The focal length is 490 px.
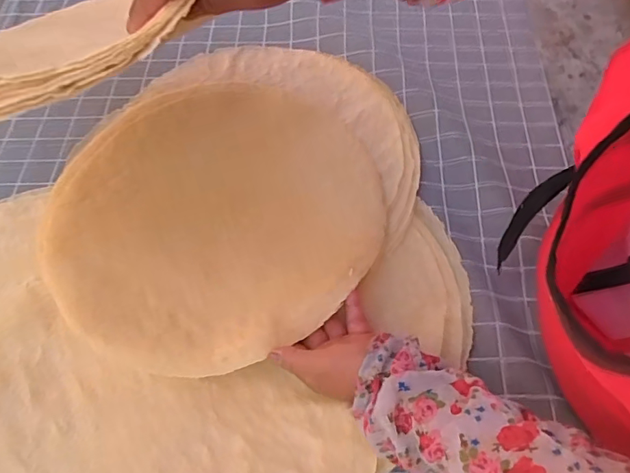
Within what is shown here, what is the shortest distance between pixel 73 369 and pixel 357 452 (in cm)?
27.6

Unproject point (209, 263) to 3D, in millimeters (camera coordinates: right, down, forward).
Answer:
(-108, 28, 511)

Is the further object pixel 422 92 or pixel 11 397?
pixel 422 92

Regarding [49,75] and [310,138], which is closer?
[49,75]

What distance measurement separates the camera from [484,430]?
1.042ft

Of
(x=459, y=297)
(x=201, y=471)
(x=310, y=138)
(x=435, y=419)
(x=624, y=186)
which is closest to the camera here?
(x=624, y=186)

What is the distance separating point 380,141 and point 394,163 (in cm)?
3.3

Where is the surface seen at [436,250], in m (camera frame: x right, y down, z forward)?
(0.132, 0.015, 0.522)

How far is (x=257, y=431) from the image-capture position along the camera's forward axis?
0.44m

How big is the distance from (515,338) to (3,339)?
1.661ft

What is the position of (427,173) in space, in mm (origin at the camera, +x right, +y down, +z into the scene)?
(136, -76, 580)

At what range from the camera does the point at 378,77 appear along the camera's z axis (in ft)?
2.12

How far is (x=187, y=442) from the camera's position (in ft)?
1.44

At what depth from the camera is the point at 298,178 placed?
575 mm

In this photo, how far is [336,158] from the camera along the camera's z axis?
0.59 meters

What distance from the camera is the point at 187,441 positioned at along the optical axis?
17.28 inches

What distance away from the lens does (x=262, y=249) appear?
1.696 feet

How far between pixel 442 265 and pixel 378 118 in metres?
0.21

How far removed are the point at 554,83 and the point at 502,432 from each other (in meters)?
1.61

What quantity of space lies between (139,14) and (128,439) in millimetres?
351

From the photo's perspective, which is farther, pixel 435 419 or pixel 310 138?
pixel 310 138

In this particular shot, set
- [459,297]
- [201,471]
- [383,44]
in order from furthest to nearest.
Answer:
[383,44]
[459,297]
[201,471]

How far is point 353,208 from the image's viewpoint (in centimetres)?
53.7
